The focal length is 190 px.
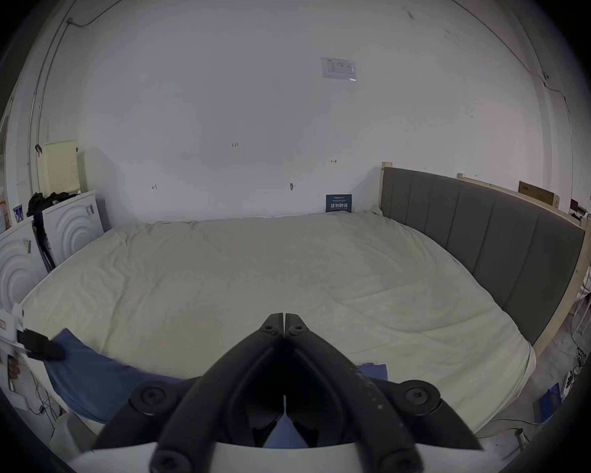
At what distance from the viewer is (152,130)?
3.043 feet

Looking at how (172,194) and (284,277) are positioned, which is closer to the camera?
(284,277)

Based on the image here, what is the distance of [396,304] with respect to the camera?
0.42 m

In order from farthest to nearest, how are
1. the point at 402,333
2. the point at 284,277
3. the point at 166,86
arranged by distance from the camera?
the point at 166,86
the point at 284,277
the point at 402,333

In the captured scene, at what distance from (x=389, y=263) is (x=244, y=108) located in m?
1.13

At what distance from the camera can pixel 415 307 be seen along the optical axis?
402 millimetres

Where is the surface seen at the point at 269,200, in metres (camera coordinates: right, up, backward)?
(-0.168, 0.228, -1.194)

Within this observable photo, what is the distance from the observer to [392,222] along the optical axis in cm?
92.6

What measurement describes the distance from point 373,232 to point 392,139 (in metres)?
0.74

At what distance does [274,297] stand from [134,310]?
41.1cm

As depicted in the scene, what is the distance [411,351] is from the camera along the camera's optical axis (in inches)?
11.80

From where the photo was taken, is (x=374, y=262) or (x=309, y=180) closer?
(x=374, y=262)

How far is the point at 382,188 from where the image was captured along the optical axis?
1.10 m

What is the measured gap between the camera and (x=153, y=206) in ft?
3.70

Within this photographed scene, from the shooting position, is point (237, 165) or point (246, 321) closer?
point (246, 321)

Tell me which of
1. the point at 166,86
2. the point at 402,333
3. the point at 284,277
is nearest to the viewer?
the point at 402,333

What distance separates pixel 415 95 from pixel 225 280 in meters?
1.63

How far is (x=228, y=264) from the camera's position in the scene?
2.072ft

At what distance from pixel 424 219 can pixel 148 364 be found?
1.03 meters

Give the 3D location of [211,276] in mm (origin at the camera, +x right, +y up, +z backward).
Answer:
(-270, -130, -567)

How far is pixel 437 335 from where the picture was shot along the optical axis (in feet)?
1.02

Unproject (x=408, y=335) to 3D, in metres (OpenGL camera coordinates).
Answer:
(0.248, -0.216, -0.336)

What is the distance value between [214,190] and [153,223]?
1.665 ft
